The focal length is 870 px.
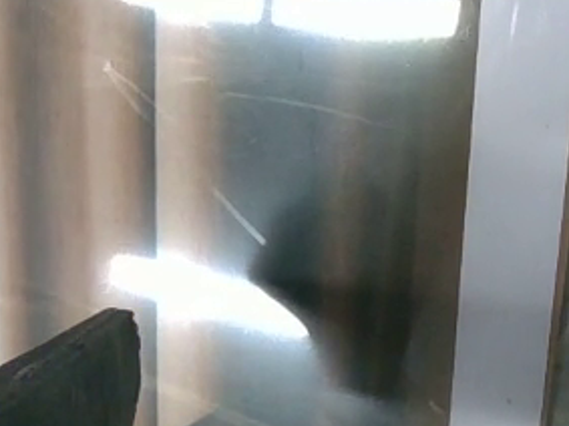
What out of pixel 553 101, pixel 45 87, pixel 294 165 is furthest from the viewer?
pixel 45 87

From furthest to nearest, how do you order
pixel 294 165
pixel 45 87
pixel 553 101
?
pixel 45 87 > pixel 294 165 > pixel 553 101

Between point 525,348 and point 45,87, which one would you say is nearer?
point 525,348

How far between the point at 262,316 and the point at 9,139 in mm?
71

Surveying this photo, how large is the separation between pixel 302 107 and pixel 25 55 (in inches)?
2.64

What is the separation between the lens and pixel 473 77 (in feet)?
0.496

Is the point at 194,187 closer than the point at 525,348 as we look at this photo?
No

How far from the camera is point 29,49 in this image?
0.641 ft

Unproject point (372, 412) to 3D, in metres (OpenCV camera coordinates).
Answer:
(0.018, 0.040, 0.172)

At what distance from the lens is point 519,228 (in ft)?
0.501

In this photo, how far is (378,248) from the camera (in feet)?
0.540

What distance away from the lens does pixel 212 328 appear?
186 millimetres

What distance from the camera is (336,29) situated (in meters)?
0.161

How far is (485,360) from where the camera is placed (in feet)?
0.525

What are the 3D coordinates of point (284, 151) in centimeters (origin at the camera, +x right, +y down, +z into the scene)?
(0.0, -1.2, 17.1)

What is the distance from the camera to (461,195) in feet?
0.511

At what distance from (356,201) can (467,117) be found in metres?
0.027

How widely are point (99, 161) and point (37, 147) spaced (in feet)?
0.055

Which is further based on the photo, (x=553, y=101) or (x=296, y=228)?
(x=296, y=228)

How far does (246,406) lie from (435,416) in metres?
0.042

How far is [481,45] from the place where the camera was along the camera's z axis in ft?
0.491

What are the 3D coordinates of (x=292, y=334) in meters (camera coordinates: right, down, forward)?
(0.002, 0.025, 0.177)
